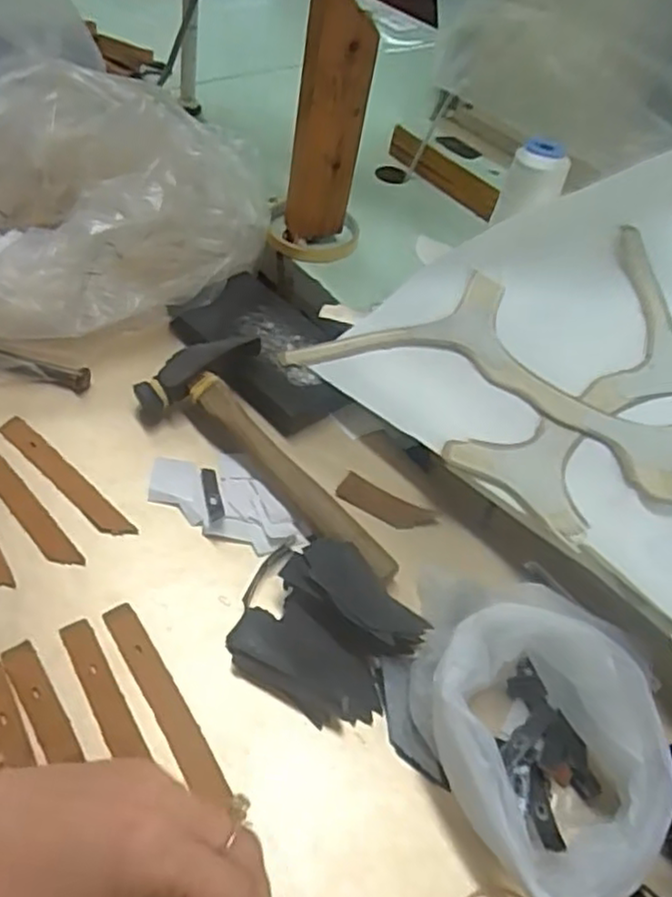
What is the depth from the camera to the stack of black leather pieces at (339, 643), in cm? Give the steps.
Edge pixels: (267, 559), (411, 654)
Real size parallel to the image plane ≈ 9.6 cm
Apparent size = √((411 - 267)² + (654 - 559)²) = 173 px
Focal length ≈ 710 px
Depth = focal length · real size / apparent size = 710 · 9.6 / 173 = 39.4 cm
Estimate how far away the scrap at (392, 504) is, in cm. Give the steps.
Edge pixels: (342, 479), (433, 524)
Real size parallel to the image plane ≈ 6.7 cm
Apparent size = √((433 - 342)² + (524 - 479)²) = 102 px
Depth = focal length · real size / apparent size = 710 · 6.7 / 102 = 46.6 cm
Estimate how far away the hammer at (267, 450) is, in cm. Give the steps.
Edge pixels: (133, 389), (398, 566)
Real size parallel to the image plane ≈ 21.3 cm
Apparent size = √((398 - 133)² + (566 - 389)²) = 319 px
Depth = focal length · real size / apparent size = 710 · 21.3 / 319 = 47.4 cm
